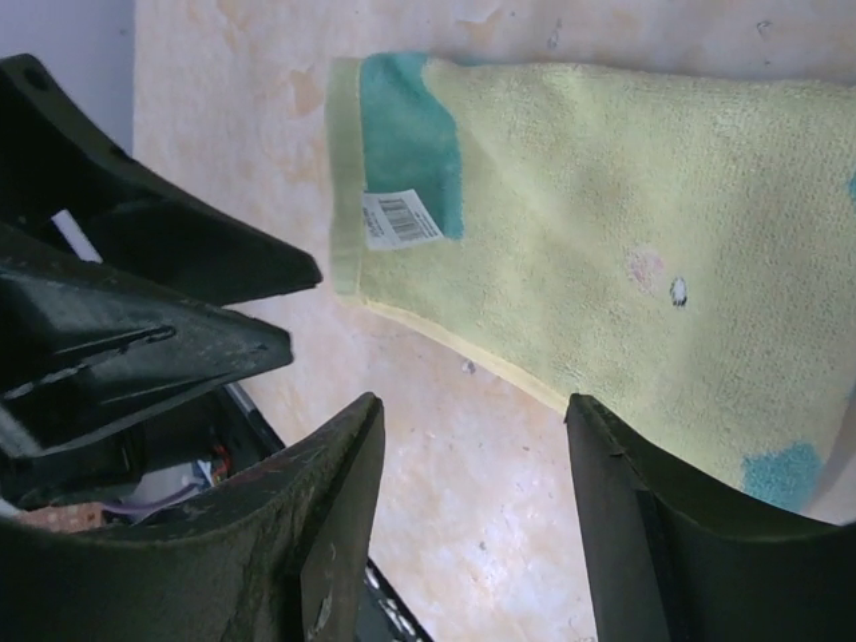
### left shift needed to align gripper with the barcode label near (x=401, y=228)?
Yes

### Along the approach vector, what's the offset from the TCP to the towel near (x=634, y=230)? A rough figure will do.
64 millimeters

### How far forward of the tool tip is the barcode label near (x=401, y=228), along the tool axis? A rough figure will do.
126 millimeters

